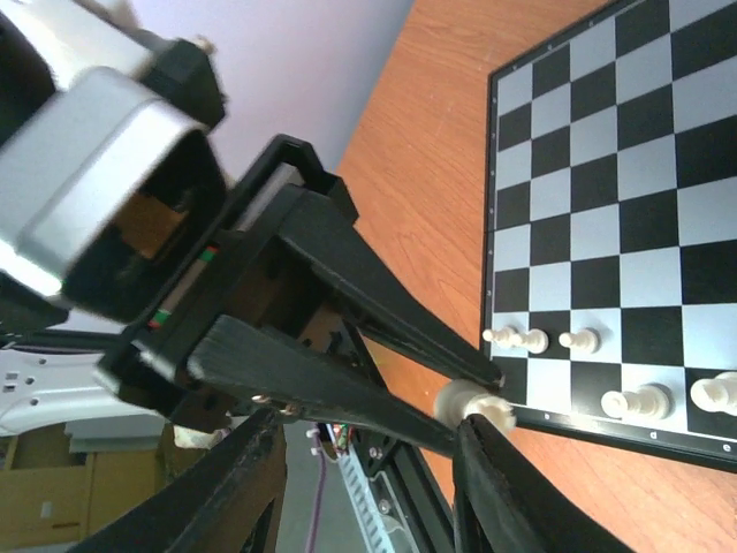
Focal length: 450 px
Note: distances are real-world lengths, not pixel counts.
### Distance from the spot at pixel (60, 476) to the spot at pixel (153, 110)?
3398 mm

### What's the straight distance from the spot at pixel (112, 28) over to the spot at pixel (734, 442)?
280 mm

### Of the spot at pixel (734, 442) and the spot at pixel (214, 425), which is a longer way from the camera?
The spot at pixel (734, 442)

